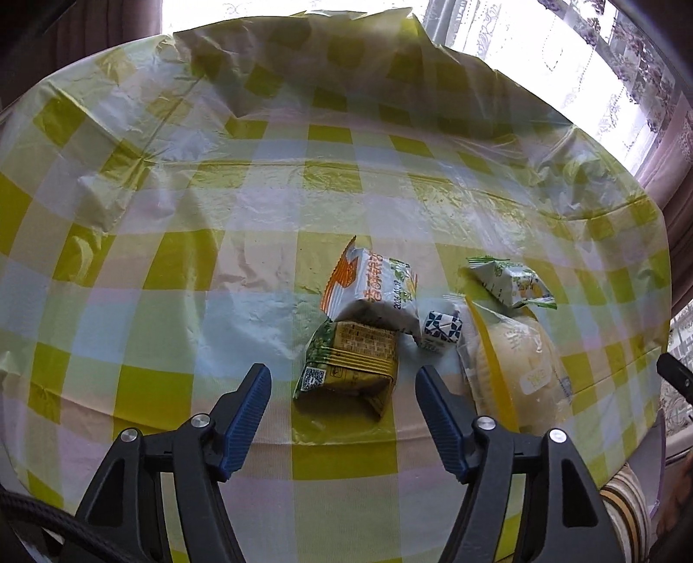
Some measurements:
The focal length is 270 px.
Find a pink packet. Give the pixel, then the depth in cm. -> I don't see a pink packet.
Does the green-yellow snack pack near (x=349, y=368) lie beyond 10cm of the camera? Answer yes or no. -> yes
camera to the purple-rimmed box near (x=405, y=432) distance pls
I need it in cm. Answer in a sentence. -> There isn't a purple-rimmed box in this view.
